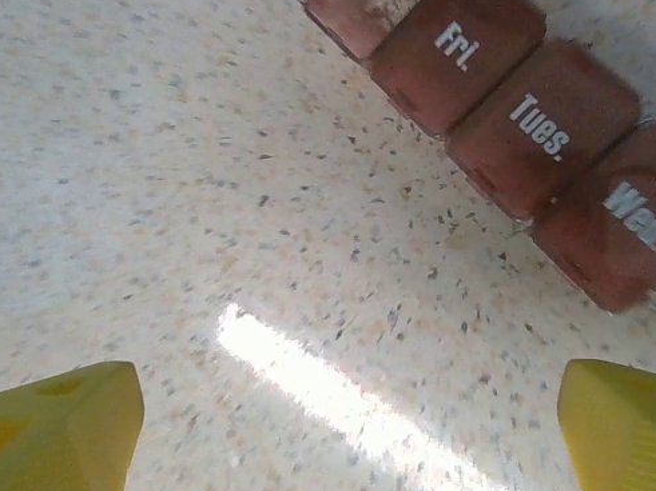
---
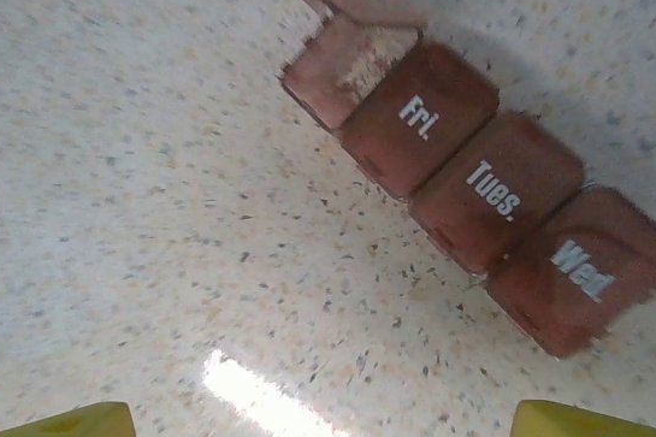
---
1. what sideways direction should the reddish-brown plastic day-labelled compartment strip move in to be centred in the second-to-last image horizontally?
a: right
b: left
b
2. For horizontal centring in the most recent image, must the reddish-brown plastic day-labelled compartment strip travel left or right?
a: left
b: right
a
